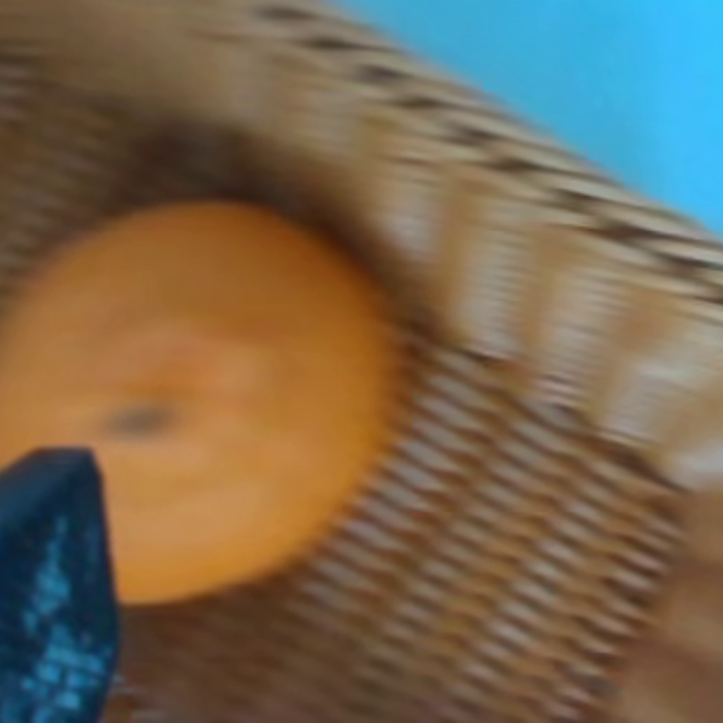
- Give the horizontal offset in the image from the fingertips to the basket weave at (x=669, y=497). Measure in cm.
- Right by 2.6 centimeters
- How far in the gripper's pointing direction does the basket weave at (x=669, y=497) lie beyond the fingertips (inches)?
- 7.0 inches
